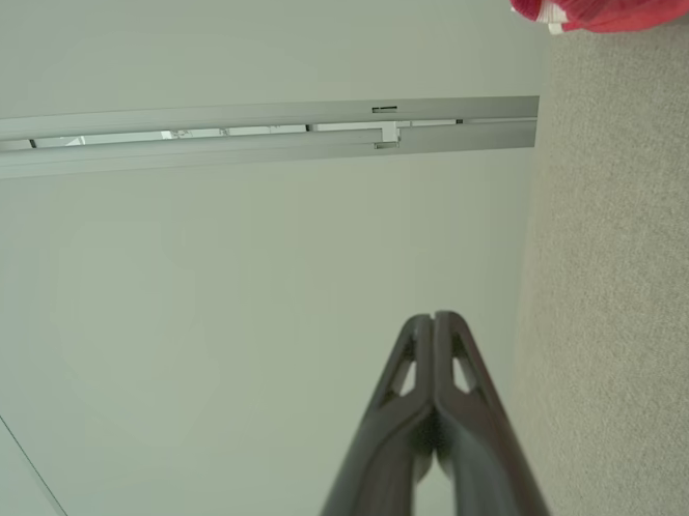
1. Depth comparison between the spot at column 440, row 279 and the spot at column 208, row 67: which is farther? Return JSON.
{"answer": "spot at column 440, row 279"}
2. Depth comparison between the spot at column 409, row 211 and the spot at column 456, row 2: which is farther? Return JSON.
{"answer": "spot at column 409, row 211"}
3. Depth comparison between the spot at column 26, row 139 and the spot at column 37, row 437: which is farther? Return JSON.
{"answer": "spot at column 37, row 437"}
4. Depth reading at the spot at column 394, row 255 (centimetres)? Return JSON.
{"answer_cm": 83.4}
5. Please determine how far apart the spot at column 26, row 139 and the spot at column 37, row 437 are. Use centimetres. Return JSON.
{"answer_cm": 61.5}
